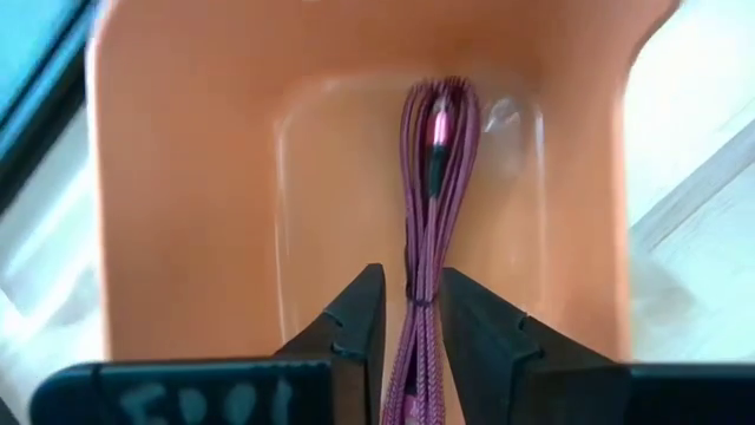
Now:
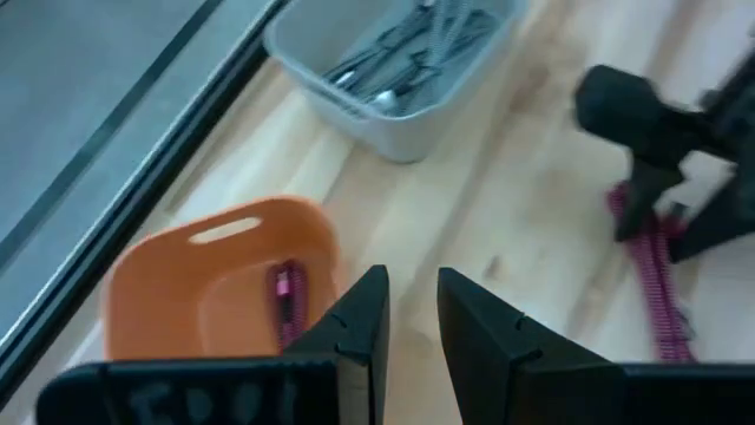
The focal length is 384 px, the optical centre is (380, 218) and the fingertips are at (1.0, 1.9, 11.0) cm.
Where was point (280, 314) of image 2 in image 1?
[425, 178]
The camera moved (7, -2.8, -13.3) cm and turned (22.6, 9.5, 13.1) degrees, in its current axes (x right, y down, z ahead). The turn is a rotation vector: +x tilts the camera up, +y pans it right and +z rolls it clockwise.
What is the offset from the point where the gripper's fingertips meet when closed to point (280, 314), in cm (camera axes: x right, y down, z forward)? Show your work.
Same point in image 1: (425, 178)
Lens distortion: small
Corrected for the turn = (425, 178) rotated by (-22.6, -9.5, -13.1) degrees = (369, 330)
Disparity in x = 369 − 280 = 89 px
Pixels from centre = 369 − 380 = -11 px
Depth = (focal length × move right − pixels from centre × move ahead) ÷ disparity = (384 × 7 − (-11) × (-13.3)) ÷ 89 = (2688 − 146.3) ÷ 89 = 2541.7 ÷ 89 = 28.6 cm
Right of the camera = (x − centre x) × depth ÷ focal length = (280 − 380) × 28.6 ÷ 384 = -7.4 cm
Down from the camera = (y − centre y) × depth ÷ focal length = (314 − 218) × 28.6 ÷ 384 = 7.2 cm
Offset = (right, down, depth) − fingertips = (-7.4, 7.2, 28.6) − (1.0, 1.9, 11.0) = (-8.4, 5.3, 17.6) cm
If I closed now, would that point be between the fingertips? no
